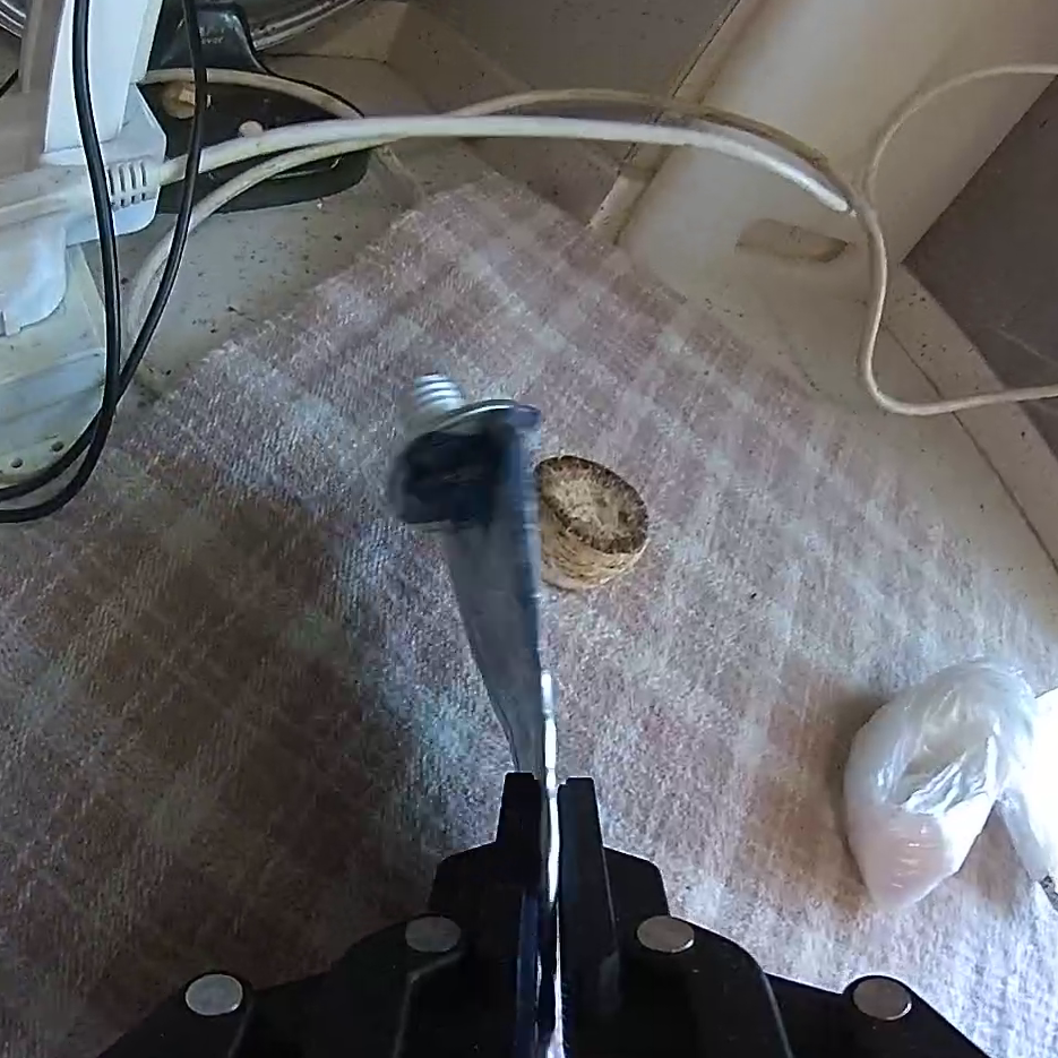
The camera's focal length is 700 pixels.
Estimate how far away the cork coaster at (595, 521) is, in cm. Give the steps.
Physical size ≈ 3.4 cm
Opposite edges: (590, 460), (597, 586)
Size in the image = √((597 - 590)² + (586 - 460)²) = 126 px
Distance = focal length × physical size / size in the image = 700 × 3.4 / 126 = 18.9 cm
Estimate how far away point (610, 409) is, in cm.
22.9
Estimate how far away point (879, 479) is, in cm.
29.1
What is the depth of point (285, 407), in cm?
17.0
